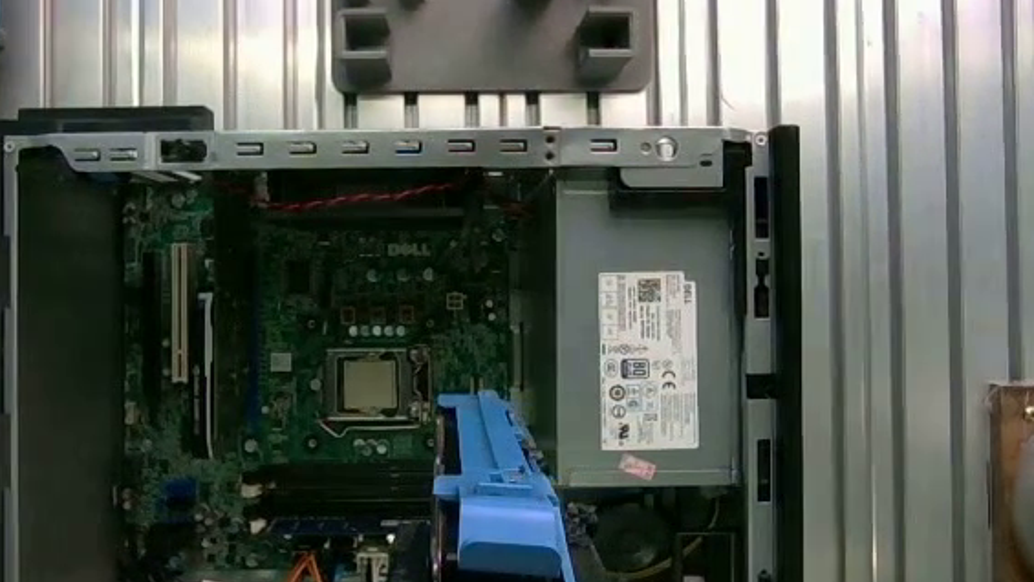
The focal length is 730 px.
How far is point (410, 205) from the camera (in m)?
0.312
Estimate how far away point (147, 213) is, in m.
0.456
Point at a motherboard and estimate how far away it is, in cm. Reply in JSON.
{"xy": [299, 332], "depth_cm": 45.6}
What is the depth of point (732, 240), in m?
0.314
